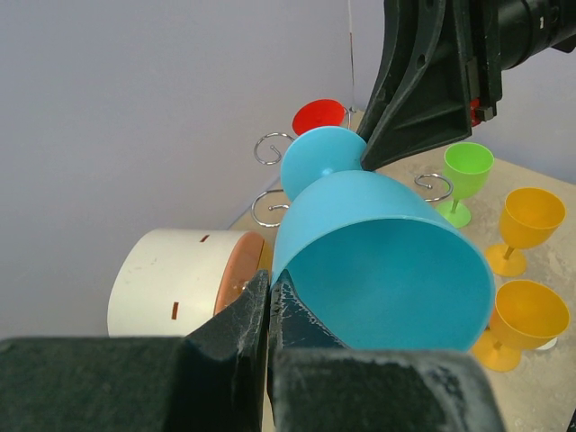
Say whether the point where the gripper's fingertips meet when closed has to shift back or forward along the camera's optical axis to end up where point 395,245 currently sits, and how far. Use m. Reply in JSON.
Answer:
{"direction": "forward", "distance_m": 0.037}

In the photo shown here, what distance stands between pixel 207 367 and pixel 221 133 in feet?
2.395

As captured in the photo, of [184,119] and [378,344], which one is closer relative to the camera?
[378,344]

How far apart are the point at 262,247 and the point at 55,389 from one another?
54.4 cm

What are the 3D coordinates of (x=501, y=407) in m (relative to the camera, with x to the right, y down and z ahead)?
(0.321, 0.289, 0.531)

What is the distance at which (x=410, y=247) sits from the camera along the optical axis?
0.582 ft

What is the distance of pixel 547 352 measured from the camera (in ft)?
1.858

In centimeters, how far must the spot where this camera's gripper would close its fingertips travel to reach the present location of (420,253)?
7.5

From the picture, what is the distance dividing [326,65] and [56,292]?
0.780 meters

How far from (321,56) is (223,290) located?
66.9cm

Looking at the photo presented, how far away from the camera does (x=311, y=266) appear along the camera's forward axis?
0.192 m

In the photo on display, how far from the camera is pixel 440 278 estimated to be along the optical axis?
159 millimetres

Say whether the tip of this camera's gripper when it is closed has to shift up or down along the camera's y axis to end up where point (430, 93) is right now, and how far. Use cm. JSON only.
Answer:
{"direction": "up", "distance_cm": 11.3}

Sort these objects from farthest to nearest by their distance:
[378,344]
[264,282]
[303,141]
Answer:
[303,141], [378,344], [264,282]

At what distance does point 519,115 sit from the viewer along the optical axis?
2.507ft

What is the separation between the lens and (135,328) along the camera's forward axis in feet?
1.544

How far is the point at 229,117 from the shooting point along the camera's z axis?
73.0 centimetres

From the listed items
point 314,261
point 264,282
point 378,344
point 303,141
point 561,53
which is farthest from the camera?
point 561,53

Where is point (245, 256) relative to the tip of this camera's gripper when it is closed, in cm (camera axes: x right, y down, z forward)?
(-6.1, 2.9, 36.3)

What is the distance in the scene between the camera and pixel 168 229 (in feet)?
1.851

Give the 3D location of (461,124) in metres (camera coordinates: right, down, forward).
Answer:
(0.121, -0.068, 0.250)

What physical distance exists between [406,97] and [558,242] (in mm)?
641

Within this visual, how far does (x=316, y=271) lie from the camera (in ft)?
0.632

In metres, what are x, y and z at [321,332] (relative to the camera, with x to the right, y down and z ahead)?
(0.007, 0.027, 0.084)

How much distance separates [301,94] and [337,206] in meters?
0.797
